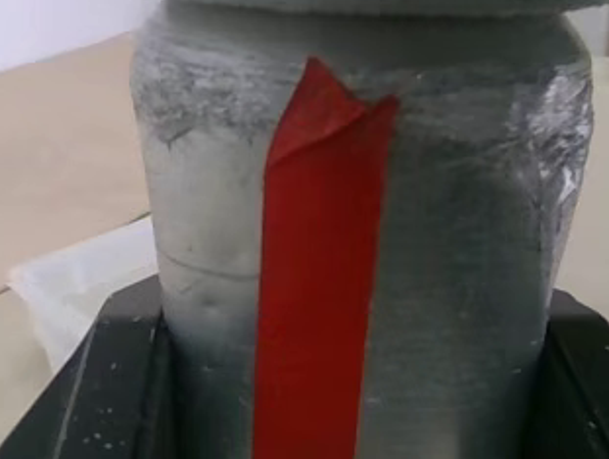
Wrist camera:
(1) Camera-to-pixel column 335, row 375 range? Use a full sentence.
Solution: The picture puts pixel column 335, row 375 at a depth of 0.066 meters.
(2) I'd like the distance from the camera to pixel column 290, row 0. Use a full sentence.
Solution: Relative to the camera, pixel column 290, row 0 sits at a depth of 0.061 meters.
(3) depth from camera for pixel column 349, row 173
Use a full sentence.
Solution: Measured from the camera, pixel column 349, row 173 is 0.062 meters away.
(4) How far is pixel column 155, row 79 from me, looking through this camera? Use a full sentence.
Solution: From the viewpoint of this photo, pixel column 155, row 79 is 0.068 meters away.
